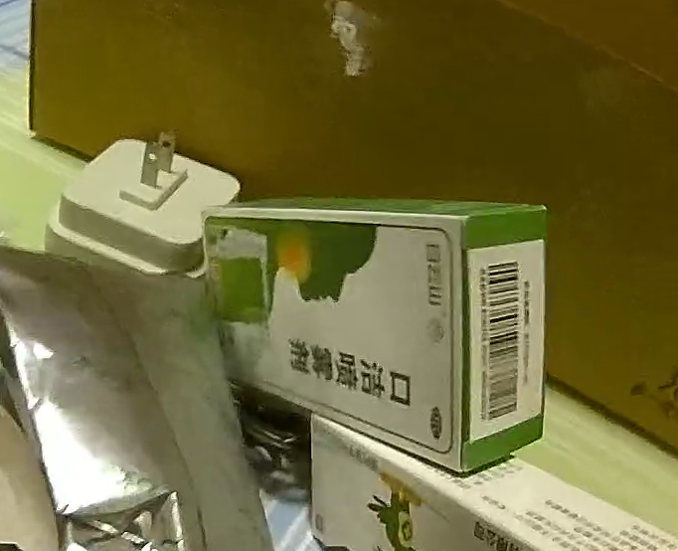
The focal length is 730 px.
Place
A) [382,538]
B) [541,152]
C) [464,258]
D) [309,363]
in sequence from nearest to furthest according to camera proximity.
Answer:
[464,258]
[382,538]
[309,363]
[541,152]

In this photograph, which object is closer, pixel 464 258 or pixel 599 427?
pixel 464 258

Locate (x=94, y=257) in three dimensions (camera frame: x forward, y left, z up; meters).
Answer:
(0.250, 0.084, 0.007)

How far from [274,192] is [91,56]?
3.60 inches

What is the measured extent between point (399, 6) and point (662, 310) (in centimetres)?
13.8

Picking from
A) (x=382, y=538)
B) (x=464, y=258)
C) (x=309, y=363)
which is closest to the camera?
(x=464, y=258)

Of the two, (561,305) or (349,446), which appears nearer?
(349,446)

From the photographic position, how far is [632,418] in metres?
0.284

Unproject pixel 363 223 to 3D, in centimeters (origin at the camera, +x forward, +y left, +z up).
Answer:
(16.9, -0.6, 1.2)

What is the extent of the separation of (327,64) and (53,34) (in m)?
0.117

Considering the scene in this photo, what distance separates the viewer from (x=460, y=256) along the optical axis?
0.147 m

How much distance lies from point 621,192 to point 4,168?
0.244 meters

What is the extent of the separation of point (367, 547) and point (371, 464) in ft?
0.074

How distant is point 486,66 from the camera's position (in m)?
0.231

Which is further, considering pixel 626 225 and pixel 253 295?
pixel 626 225

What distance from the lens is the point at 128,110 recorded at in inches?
11.33

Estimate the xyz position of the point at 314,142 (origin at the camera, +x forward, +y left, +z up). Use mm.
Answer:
(268, 8, 48)

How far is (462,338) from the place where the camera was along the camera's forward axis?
14.9 centimetres

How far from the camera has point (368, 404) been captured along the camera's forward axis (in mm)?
175

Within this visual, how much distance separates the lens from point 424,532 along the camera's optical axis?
0.158 m

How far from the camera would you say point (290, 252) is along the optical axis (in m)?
0.193

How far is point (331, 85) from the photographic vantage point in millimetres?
252

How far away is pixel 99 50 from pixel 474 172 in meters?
0.150
